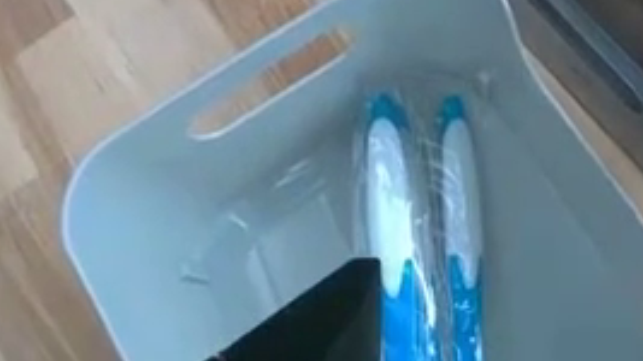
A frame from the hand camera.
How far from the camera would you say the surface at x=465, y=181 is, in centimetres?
around 26.7 cm
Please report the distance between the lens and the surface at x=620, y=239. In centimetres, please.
around 23.2 cm
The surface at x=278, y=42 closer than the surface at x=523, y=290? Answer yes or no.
yes
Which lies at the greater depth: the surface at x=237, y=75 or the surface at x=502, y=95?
the surface at x=502, y=95
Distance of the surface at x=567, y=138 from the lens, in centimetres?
around 22.9 cm
